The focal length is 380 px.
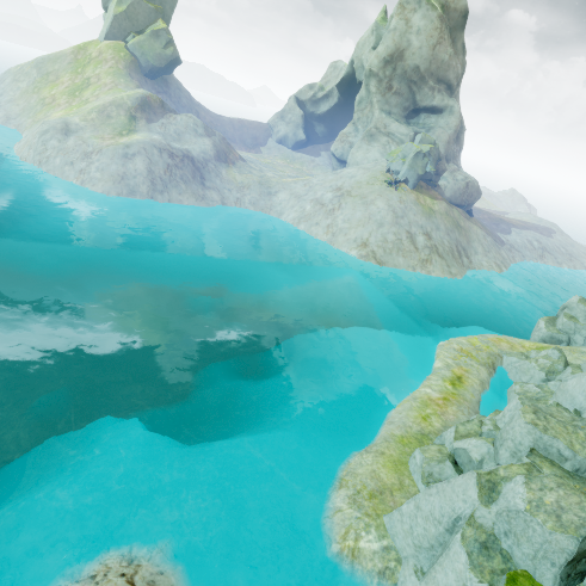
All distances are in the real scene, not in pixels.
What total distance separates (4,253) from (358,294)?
2863 centimetres

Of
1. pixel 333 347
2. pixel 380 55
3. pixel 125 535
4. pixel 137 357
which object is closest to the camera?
pixel 125 535

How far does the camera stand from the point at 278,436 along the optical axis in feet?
50.7

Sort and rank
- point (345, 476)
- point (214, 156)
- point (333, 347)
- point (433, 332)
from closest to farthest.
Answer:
point (345, 476)
point (333, 347)
point (433, 332)
point (214, 156)

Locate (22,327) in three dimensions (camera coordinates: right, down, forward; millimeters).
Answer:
(-19437, 2527, 27158)

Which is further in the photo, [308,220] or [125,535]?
[308,220]

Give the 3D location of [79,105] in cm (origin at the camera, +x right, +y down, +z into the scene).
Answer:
(-2561, -2235, 4642)

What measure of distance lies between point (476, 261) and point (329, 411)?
35770 millimetres

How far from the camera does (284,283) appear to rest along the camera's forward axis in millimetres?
33517

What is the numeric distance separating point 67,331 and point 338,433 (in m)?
21.6

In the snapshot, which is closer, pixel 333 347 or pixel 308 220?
pixel 333 347

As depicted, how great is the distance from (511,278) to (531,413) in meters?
40.3

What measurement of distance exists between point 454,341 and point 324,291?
12794 mm

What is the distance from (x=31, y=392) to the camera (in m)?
20.6

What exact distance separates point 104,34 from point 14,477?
61.9m

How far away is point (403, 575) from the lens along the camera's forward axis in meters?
10.9

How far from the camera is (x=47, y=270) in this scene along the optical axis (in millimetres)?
28715

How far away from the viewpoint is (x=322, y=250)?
3900 centimetres

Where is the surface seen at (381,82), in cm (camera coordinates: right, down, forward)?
(1123, -2663, 4976)

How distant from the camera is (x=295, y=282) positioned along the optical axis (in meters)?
34.5

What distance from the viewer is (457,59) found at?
50721 millimetres

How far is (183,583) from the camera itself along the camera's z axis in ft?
32.0

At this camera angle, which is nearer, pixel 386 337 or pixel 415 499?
pixel 415 499
